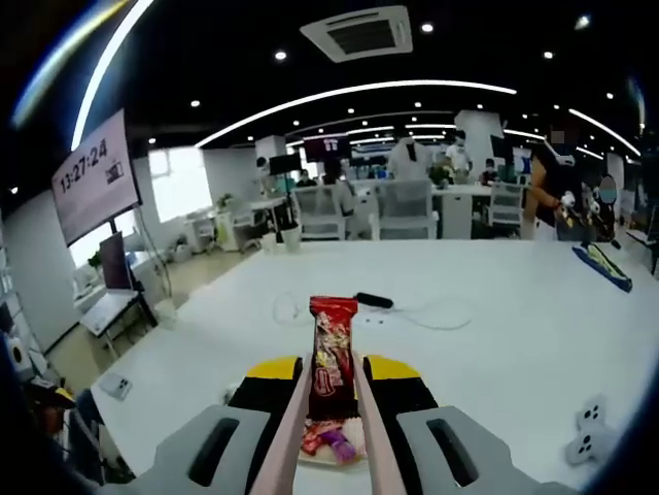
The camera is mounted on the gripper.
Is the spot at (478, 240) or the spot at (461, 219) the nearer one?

the spot at (478, 240)

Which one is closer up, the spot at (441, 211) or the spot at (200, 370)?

the spot at (200, 370)

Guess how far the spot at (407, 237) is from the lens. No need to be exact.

1.7 m

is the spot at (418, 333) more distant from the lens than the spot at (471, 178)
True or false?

false

